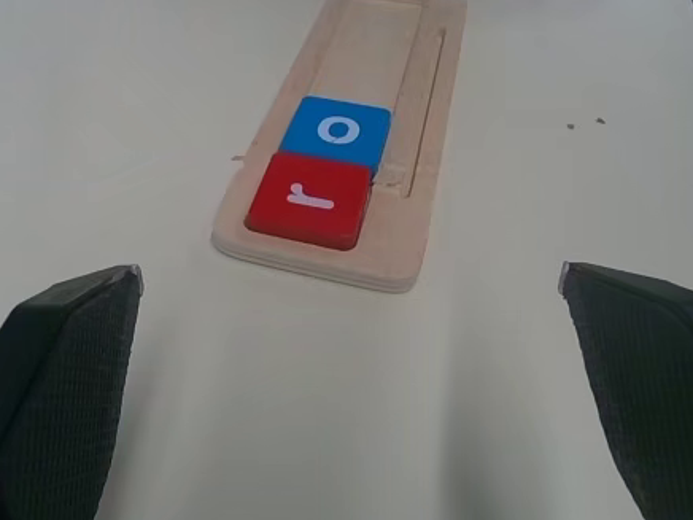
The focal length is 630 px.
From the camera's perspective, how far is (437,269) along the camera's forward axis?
20.6 centimetres

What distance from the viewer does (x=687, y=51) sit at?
0.311 meters

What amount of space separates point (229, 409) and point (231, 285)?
4.1 cm

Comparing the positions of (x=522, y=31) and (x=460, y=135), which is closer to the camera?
(x=460, y=135)

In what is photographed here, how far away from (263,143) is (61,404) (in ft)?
0.564

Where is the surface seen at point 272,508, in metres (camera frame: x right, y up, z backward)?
(-0.018, -0.060, -0.156)

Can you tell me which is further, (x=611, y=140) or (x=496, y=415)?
(x=611, y=140)

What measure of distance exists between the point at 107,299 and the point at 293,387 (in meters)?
0.096

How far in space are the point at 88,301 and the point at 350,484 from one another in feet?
0.332

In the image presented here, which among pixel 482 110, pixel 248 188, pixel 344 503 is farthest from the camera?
pixel 482 110

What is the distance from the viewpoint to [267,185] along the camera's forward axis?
205mm

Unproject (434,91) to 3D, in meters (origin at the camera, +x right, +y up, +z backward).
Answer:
(0.037, 0.071, -0.265)

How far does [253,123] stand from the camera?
24.8cm

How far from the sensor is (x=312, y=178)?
208 mm

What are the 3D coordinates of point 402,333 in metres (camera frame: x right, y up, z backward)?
(0.016, -0.021, -0.191)

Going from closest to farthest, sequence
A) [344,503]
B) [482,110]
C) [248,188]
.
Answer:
1. [344,503]
2. [248,188]
3. [482,110]

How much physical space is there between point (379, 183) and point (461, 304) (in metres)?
0.052

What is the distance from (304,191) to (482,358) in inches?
2.94

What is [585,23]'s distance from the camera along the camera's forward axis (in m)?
0.320

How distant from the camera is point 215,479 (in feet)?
0.522

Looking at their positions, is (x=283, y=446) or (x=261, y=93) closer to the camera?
(x=283, y=446)

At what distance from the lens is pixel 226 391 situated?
0.573 ft

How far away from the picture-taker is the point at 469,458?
0.553 feet
